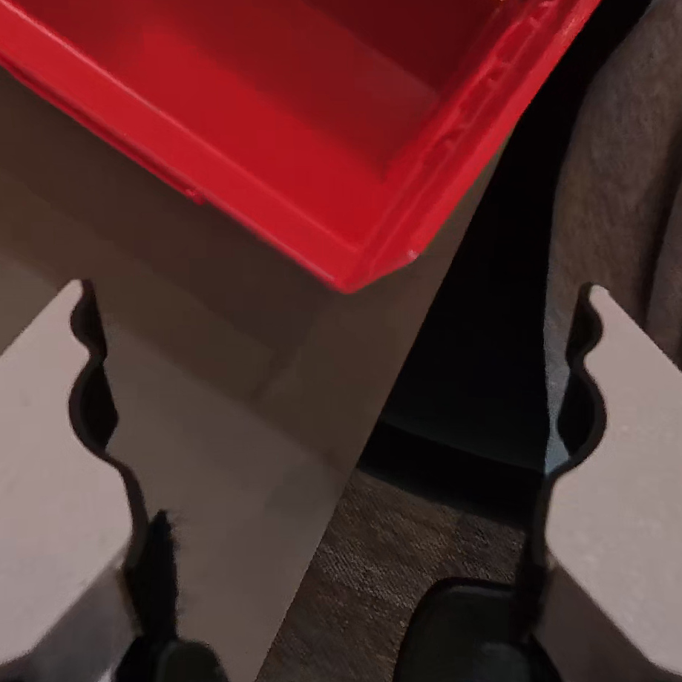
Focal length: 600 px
Find the distance between pixel (81, 556) and the camera. Use cm. ~6.9 centimetres.
Depth comparison between pixel (573, 605) and pixel (361, 14): which is farther? Pixel (361, 14).
Which is closest to the camera between pixel (621, 629) and pixel (403, 202)? Pixel (621, 629).
Depth reading at pixel (620, 671), in cm? ~6.4 centimetres.
Give me the range from the camera to pixel (646, 639). Use cm. ~6.2 centimetres.
How far would I have to move to get from pixel (573, 605) to pixel (620, 671) in a straight line, in cm? ~0.7 centimetres.
Now find how far pixel (403, 202) is from pixel (361, 14). Use cm. ~10.5 centimetres.
